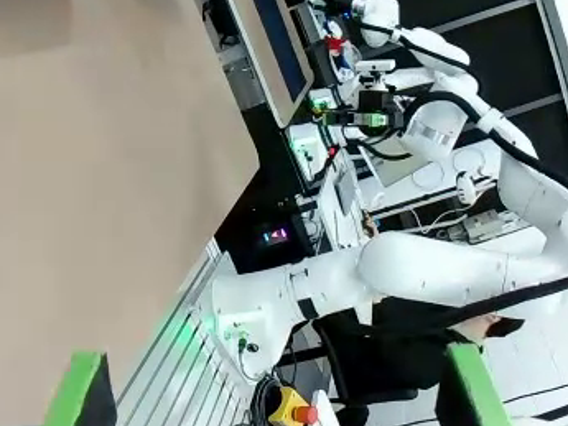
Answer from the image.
Which one is less deep in the scene, the surface at 150,356 or the surface at 180,27?
A) the surface at 180,27 B) the surface at 150,356
B
From this vantage point, how far off is the surface at 74,239?
A) 2.021 metres B) 3.949 metres C) 0.529 metres D) 1.034 metres
C
Say which is more distant from the camera: the surface at 50,17 or the surface at 257,390.
A) the surface at 257,390 B) the surface at 50,17
A
i need the depth for the surface at 88,163
A) 1.160 metres B) 0.590 metres
B
Could you estimate how far the surface at 0,265 is from the camera?
A) 0.216 metres B) 0.422 metres
B
